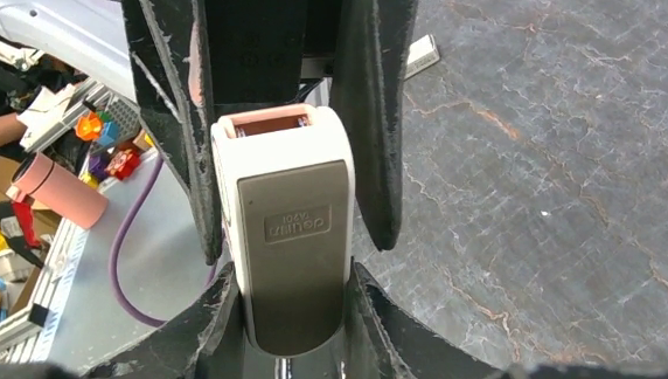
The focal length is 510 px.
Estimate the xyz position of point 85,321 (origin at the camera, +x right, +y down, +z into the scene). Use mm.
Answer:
(-330, 174, 641)

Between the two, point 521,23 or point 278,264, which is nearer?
point 278,264

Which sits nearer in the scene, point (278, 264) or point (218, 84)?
point (278, 264)

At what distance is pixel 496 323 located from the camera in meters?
0.333

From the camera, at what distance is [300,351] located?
0.136 meters

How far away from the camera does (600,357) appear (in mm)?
288

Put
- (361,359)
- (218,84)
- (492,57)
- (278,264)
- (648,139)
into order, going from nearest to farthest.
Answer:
(361,359) < (278,264) < (218,84) < (648,139) < (492,57)

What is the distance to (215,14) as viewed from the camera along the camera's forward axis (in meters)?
0.168

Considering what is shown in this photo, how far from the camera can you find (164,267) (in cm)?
60.5

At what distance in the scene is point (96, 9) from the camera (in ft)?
1.361

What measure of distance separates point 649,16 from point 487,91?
0.425ft

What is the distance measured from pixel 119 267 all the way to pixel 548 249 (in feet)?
1.805

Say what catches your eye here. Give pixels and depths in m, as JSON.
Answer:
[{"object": "staple case", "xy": [291, 213], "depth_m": 0.109}]

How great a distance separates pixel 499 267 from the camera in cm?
35.7

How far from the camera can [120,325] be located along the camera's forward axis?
584mm

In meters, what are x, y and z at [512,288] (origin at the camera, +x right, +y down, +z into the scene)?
(0.119, 0.066, 0.342)

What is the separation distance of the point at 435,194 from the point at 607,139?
0.428 feet

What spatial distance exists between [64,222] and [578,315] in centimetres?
86.7
